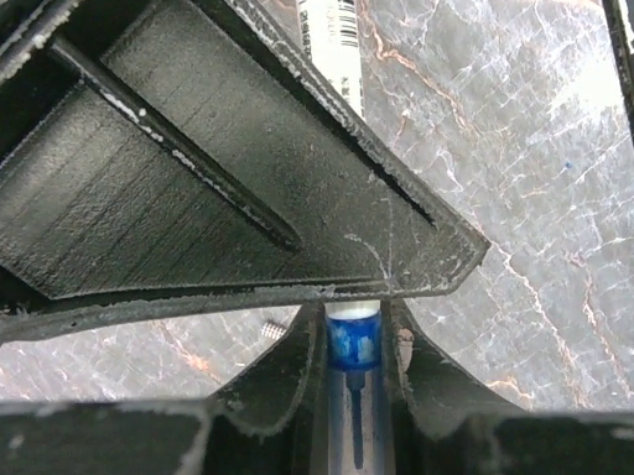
Question: Depth reading at the spot at pixel (561, 84)? In cm, please.
Answer: 26.5

Question: How long would a straight line from the spot at pixel (561, 84) to the spot at pixel (201, 296) be? In cm, please.
Answer: 24.1

Question: Length of the straight line joining the spot at pixel (434, 15) and the spot at pixel (275, 250)? In cm, please.
Answer: 21.8

Question: Compute the depth of the spot at pixel (197, 30) in camera coordinates. In cm, please.
Answer: 9.3

Question: Straight-line distance, the spot at pixel (336, 267) to the spot at pixel (197, 30)? In cm, please.
Answer: 4.9

